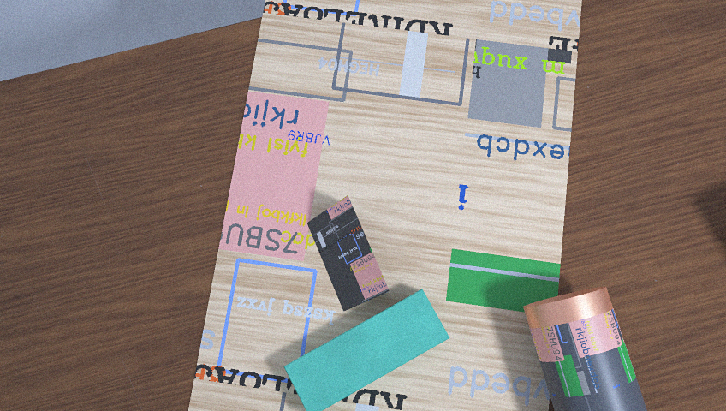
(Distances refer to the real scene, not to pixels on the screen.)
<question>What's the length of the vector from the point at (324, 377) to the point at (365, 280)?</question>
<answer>0.074 m</answer>
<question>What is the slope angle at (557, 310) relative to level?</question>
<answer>31°</answer>
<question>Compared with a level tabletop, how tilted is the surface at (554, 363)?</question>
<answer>59°</answer>
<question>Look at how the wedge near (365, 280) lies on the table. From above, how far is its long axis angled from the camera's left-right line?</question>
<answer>67°</answer>
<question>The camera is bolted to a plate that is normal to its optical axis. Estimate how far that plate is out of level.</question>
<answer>10°</answer>
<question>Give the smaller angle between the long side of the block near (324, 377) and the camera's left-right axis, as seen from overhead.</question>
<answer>29°</answer>
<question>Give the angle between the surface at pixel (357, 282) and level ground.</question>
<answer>46°</answer>
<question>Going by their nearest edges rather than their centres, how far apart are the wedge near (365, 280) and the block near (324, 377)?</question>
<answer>0.010 m</answer>
